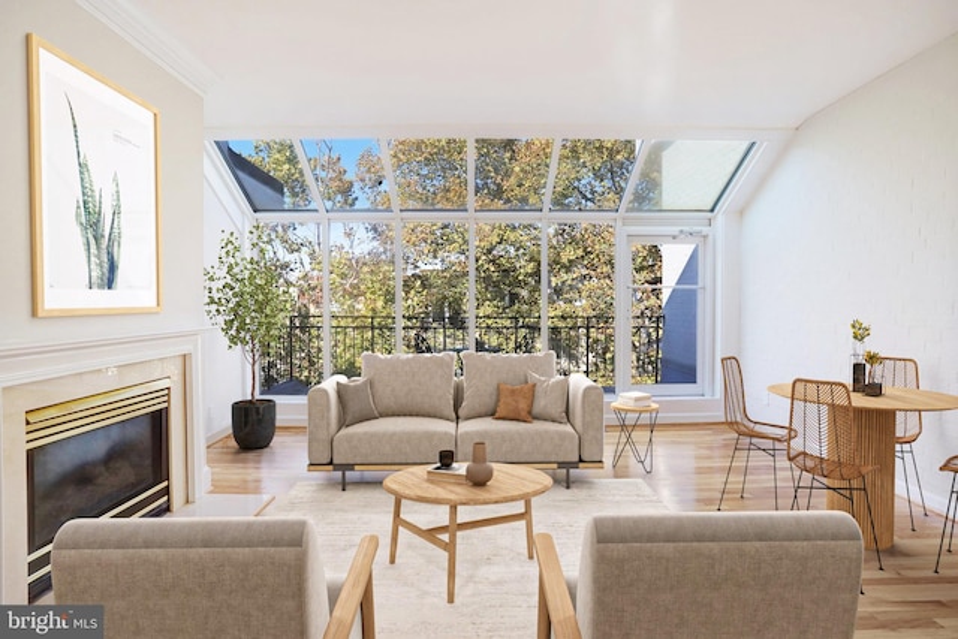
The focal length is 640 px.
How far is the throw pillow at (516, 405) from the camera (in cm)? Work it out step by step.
Endpoints: (496, 402), (533, 402)
Physical size ≈ 28.0 cm
Size in the image = 533 − 496 = 37 px
Distance from the camera = focal length × physical size ÷ size in the image = 640 × 28.0 ÷ 37 = 484.3 cm
